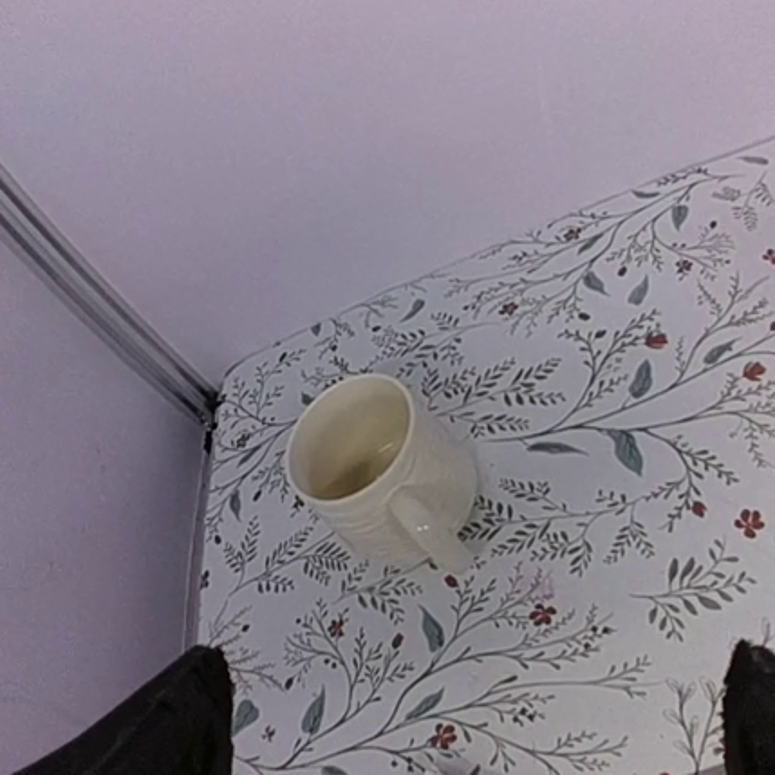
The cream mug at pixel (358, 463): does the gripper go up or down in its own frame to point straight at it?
down
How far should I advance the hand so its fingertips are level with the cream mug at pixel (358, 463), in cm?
approximately 28.4 centimetres
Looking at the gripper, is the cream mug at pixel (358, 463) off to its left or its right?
left
